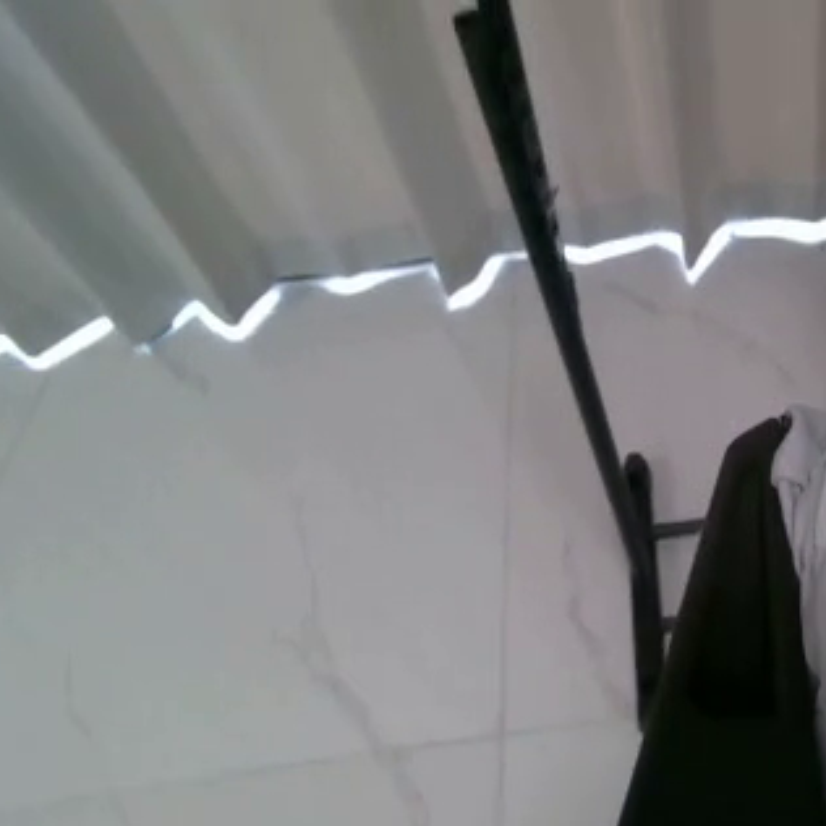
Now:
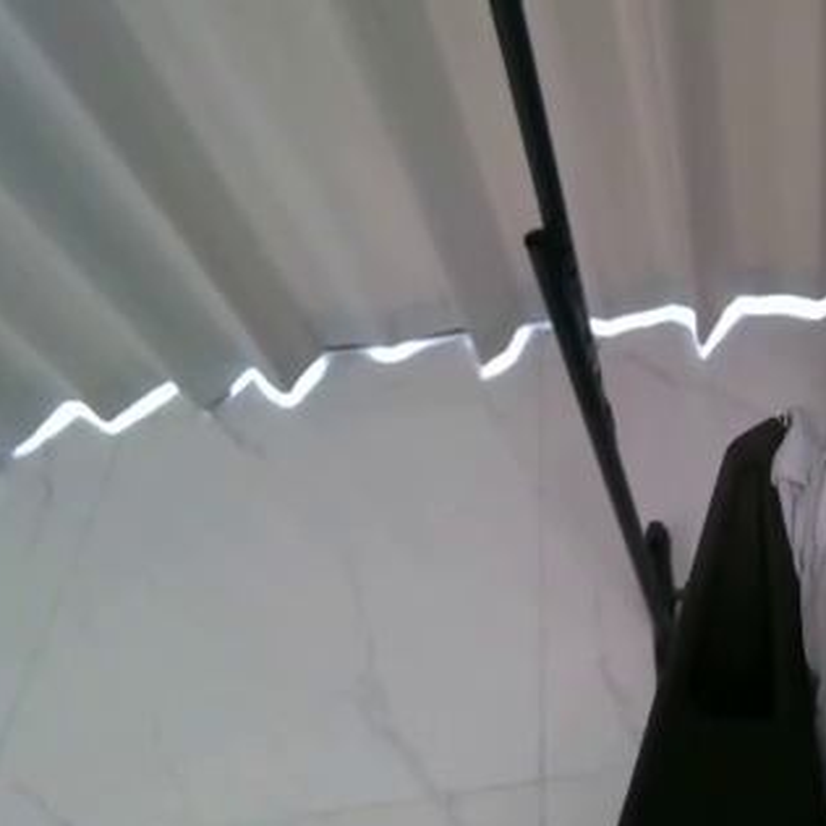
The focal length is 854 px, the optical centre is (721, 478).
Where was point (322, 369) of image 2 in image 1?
[274, 301]
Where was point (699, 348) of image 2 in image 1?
[686, 274]
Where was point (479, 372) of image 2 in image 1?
[445, 303]
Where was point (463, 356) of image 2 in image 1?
[429, 287]
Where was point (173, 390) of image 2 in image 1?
[109, 325]
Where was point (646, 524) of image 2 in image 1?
[624, 457]
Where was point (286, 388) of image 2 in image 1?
[233, 321]
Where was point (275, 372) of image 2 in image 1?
[222, 305]
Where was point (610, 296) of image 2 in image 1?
[589, 220]
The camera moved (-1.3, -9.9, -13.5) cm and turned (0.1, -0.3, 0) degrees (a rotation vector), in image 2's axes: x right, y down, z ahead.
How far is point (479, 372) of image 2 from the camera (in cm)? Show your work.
Same point in image 1: (445, 303)
Lens distortion: small
With the camera's turn undone = (445, 303) rotated by (-0.1, 0.3, 0) degrees = (450, 305)
Parallax in y = 305 - 372 = -67 px
Pixels from centre = 305 - 478 = -173 px
Depth = (focal length * move down - pixels from centre * move ahead) / parallax = (854 * (-9.9) - (-173) * (-13.5)) / (-67) = (-8454.6 - 2335.5) / (-67) = -10790.1 / (-67) = 161.0 cm
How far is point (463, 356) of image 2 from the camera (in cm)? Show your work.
Same point in image 1: (429, 287)
Lens distortion: small
With the camera's turn undone = (429, 287) rotated by (-0.1, 0.3, 0) degrees = (434, 289)
Parallax in y = 289 - 356 = -67 px
Pixels from centre = 289 - 478 = -189 px
Depth = (focal length * move down - pixels from centre * move ahead) / parallax = (854 * (-9.9) - (-189) * (-13.5)) / (-67) = (-8454.6 - 2551.5) / (-67) = -11006.1 / (-67) = 164.3 cm
